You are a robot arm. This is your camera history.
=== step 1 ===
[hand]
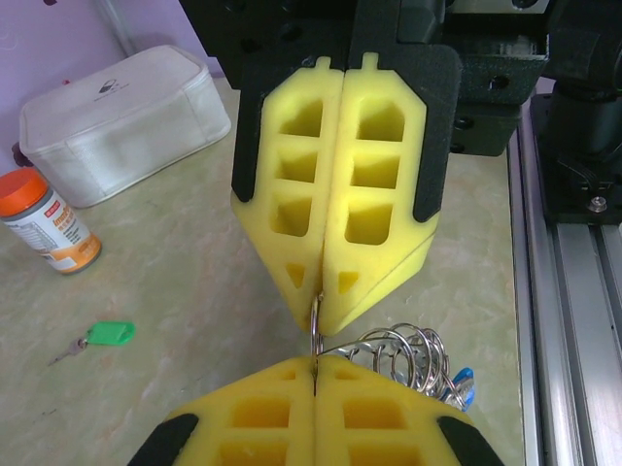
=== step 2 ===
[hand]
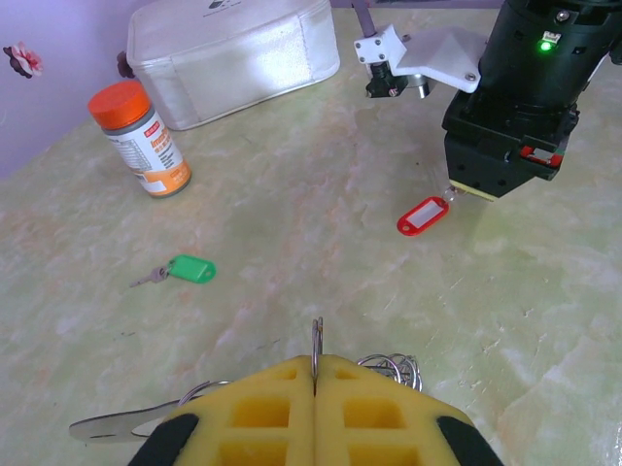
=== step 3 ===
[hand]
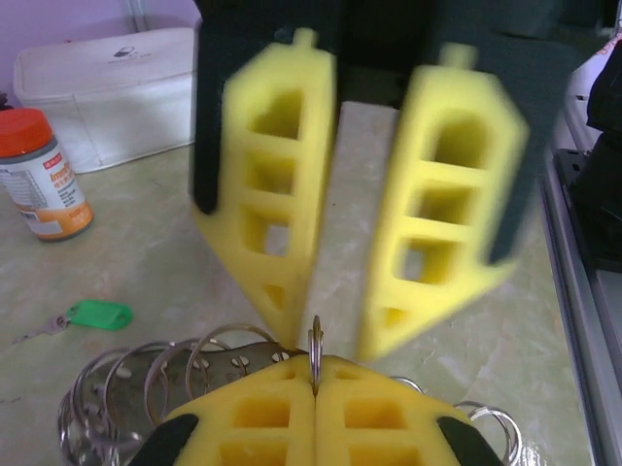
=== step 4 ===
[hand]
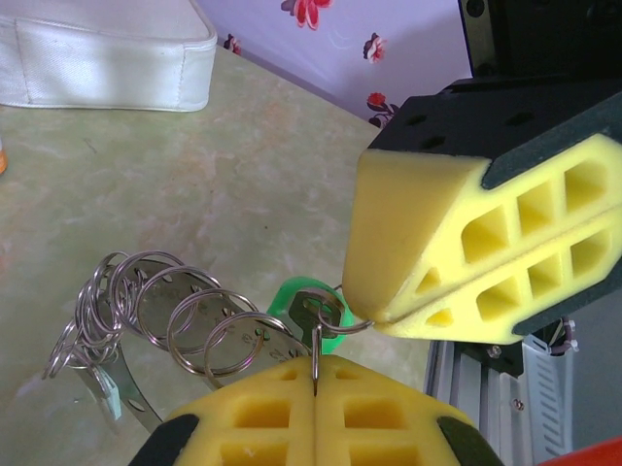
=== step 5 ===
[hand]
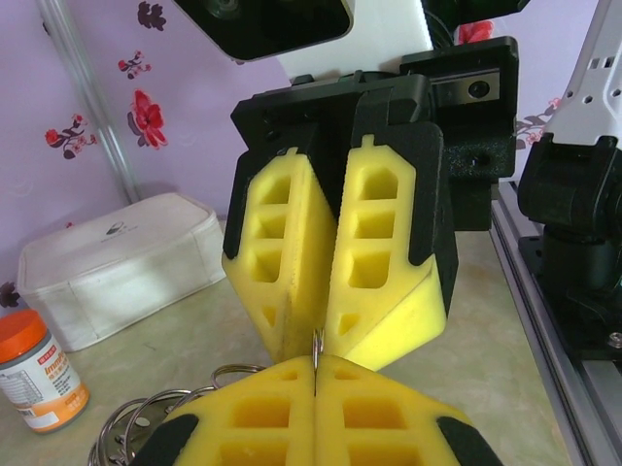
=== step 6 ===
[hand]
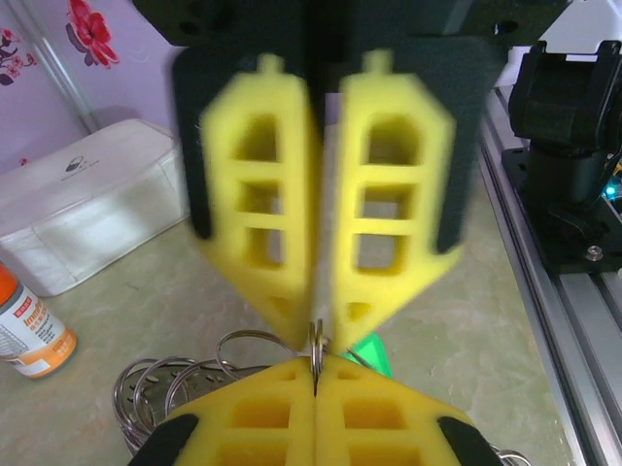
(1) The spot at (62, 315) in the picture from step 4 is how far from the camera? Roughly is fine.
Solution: It's about 11 in away.
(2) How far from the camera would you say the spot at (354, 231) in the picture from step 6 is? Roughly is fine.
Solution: The depth is 3 in.
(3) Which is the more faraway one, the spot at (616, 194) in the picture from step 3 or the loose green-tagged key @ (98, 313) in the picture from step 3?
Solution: The spot at (616, 194) in the picture from step 3, it's more distant.
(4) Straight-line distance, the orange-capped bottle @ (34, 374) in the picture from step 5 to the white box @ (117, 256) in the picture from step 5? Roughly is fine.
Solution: It comes to 7 in.
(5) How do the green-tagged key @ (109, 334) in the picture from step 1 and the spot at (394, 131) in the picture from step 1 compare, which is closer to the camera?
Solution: That's the spot at (394, 131) in the picture from step 1.
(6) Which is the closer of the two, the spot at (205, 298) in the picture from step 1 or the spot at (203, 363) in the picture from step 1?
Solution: Going with the spot at (203, 363) in the picture from step 1.
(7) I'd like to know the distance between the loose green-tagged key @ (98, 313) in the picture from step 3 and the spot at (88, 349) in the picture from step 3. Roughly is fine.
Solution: About 1 in, straight-line.
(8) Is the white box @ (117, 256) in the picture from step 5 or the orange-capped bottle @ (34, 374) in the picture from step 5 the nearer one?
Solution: The orange-capped bottle is closer.
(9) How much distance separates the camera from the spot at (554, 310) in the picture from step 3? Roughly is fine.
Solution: Roughly 11 in from the viewpoint.
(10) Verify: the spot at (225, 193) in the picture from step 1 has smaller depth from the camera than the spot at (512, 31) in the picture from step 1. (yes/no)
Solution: no
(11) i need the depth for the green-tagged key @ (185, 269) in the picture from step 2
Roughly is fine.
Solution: Looks like 13 in.
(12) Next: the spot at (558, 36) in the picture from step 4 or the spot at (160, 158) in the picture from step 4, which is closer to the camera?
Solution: The spot at (558, 36) in the picture from step 4.
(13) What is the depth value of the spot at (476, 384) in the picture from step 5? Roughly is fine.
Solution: The camera is 12 in from the spot at (476, 384) in the picture from step 5.
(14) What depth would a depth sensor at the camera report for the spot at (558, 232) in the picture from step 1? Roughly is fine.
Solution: Close to 12 in.
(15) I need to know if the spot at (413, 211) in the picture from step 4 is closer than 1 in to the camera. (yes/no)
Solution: no
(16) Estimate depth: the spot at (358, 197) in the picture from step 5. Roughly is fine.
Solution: That's 4 in.
